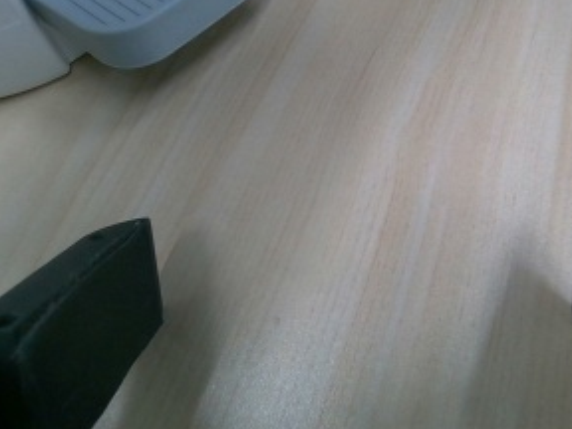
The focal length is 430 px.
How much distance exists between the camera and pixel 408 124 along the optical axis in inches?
4.57

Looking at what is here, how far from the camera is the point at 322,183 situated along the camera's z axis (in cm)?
11.0

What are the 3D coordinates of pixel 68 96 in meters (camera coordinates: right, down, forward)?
(-0.062, -0.034, 0.128)

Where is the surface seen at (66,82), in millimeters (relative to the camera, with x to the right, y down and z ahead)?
(-63, -39, 130)

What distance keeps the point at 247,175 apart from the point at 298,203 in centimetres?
1.6

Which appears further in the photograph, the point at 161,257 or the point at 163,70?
the point at 163,70

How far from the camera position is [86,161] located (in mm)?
117

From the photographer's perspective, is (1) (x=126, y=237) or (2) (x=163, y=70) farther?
(2) (x=163, y=70)

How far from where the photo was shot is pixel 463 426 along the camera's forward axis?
83 millimetres

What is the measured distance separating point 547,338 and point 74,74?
143 mm

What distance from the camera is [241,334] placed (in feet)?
0.310

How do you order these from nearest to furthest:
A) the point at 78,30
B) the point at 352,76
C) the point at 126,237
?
the point at 126,237, the point at 78,30, the point at 352,76

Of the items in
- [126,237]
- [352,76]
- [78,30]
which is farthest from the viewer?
[352,76]

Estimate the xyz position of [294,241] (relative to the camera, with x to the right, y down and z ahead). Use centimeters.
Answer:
(0.2, 0.6, 10.3)

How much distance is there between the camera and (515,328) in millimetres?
90

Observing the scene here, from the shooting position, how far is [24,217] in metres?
0.111

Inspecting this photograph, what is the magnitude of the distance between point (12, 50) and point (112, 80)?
24mm

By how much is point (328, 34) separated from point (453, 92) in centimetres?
4.3

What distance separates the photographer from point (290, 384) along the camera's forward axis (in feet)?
0.293

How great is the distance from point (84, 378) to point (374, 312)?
0.056 metres

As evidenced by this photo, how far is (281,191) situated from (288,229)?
1.1cm

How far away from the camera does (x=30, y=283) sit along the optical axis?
0.066m

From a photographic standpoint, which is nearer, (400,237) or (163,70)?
(400,237)
